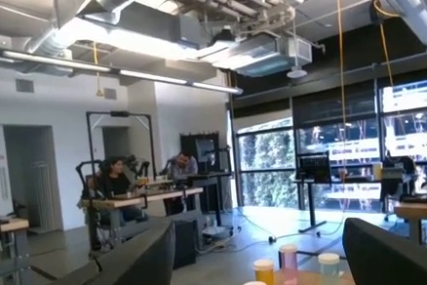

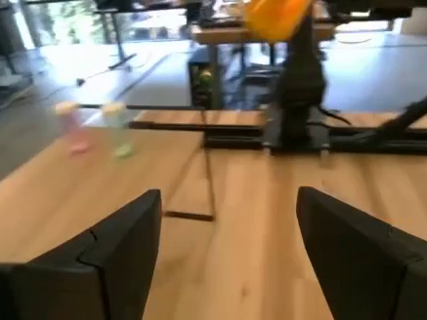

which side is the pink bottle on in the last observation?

left

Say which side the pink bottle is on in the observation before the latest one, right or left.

right

